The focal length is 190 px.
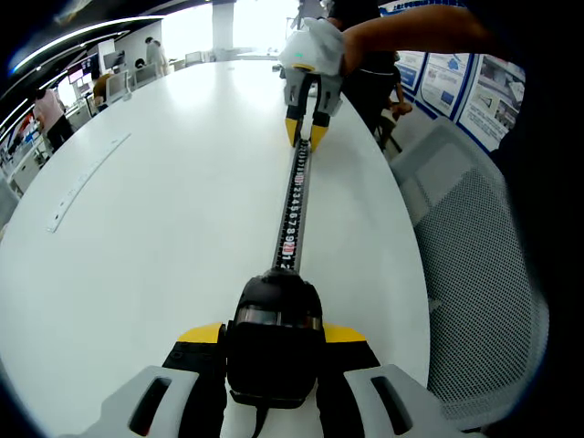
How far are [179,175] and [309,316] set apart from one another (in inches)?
9.96

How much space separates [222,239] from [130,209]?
0.146m

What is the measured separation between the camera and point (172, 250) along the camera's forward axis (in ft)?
0.581

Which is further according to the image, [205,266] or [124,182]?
[124,182]

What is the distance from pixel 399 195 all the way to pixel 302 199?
16.5cm

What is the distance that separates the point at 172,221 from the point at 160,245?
0.109 ft

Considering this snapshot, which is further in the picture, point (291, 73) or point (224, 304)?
point (291, 73)

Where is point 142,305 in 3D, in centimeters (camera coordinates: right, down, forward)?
(-13.3, 7.1, 14.0)

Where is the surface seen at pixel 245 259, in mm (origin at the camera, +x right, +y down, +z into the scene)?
(-36, 27, 181)

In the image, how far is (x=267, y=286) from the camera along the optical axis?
88mm

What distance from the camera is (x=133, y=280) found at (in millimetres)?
152

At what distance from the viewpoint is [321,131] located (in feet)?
0.849

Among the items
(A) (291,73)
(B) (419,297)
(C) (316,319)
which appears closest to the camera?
(C) (316,319)

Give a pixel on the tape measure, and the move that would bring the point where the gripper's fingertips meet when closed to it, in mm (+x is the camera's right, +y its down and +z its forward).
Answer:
(274, 360), offset (-7, -6, -50)

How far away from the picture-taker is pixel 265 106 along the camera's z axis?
409 mm

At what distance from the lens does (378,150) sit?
0.337 m

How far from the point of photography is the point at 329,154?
29.8 centimetres

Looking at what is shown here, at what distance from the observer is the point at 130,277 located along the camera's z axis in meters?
0.152
